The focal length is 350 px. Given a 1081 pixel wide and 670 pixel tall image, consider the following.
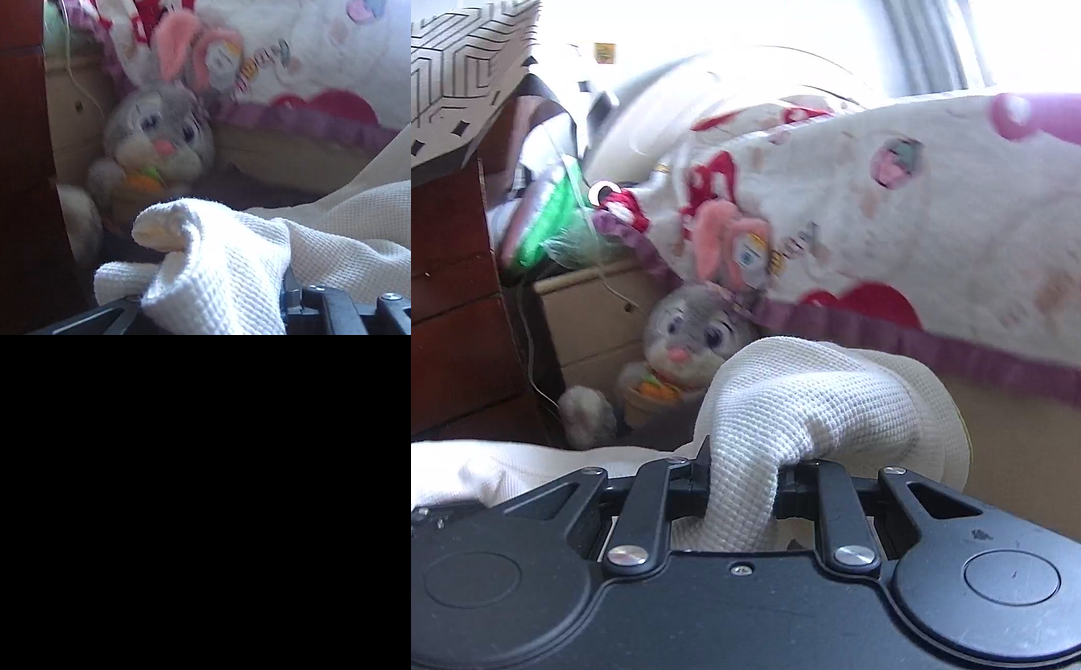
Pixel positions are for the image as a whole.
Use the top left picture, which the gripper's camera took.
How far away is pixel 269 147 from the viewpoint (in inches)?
26.73

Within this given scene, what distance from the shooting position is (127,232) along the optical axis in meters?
0.534

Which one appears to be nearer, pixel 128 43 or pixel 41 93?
pixel 41 93

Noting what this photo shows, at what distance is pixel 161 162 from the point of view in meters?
0.589

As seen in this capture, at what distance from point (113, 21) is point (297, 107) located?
42.5 cm

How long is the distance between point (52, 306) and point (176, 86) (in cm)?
44.5

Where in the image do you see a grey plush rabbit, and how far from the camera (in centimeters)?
(158, 145), 59.3 centimeters

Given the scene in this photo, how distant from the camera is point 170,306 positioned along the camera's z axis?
7.3 centimetres

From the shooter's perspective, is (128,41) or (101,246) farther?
(128,41)

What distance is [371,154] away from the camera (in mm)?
577

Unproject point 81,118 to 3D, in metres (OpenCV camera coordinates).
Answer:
(-0.256, -0.103, 0.681)

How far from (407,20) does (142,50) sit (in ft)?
1.701

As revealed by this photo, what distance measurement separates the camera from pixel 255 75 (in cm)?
63.3

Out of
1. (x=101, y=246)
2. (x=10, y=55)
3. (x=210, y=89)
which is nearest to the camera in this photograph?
(x=10, y=55)

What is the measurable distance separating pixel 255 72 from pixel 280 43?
7.4cm

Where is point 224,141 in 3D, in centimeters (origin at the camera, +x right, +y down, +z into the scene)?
(4.0, -5.5, 72.6)

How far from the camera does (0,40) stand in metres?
0.265

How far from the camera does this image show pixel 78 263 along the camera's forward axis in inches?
19.31

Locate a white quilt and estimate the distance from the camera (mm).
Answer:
(373, 43), 531 mm
